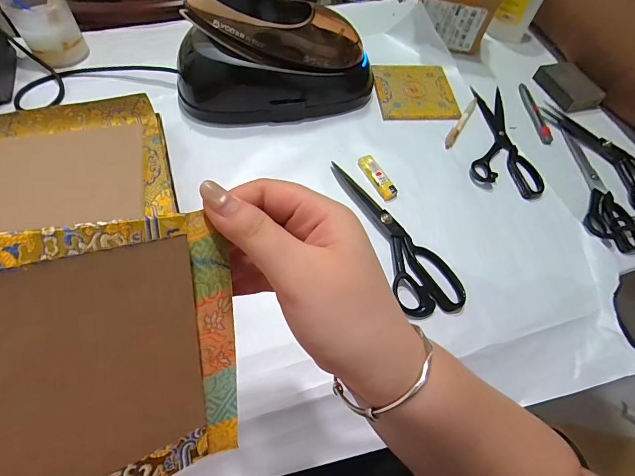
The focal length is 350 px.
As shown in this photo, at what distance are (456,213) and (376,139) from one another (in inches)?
6.57

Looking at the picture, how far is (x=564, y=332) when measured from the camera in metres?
0.41

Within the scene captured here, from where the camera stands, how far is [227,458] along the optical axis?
1.064ft

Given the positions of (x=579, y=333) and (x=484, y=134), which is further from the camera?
(x=484, y=134)

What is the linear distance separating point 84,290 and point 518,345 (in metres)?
0.43

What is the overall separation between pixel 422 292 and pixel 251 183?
28.5 cm

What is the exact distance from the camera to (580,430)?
39.13 inches

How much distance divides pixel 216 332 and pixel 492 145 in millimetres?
510

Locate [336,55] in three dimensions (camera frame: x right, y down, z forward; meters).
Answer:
(0.028, -0.268, 0.506)

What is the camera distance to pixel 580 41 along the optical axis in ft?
2.37

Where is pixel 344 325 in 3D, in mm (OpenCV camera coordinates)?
(13, 42, 166)

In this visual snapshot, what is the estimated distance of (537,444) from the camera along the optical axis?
24.6 centimetres

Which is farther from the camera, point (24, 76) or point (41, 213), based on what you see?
point (24, 76)

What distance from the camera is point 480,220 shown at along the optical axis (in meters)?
0.47

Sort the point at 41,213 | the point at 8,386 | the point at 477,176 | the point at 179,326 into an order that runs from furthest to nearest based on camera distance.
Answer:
the point at 477,176, the point at 41,213, the point at 179,326, the point at 8,386

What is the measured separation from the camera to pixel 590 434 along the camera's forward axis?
0.99m

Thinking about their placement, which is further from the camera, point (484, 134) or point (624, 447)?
point (624, 447)

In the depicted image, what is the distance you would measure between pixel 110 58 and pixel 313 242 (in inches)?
24.41

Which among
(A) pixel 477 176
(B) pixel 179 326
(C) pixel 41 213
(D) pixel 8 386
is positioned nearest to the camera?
(D) pixel 8 386

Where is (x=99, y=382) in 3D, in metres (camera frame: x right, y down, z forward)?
(-0.099, 0.065, 0.157)

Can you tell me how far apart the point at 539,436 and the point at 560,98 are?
0.57 meters

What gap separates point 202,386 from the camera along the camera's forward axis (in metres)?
0.19

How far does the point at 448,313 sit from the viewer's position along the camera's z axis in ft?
1.31
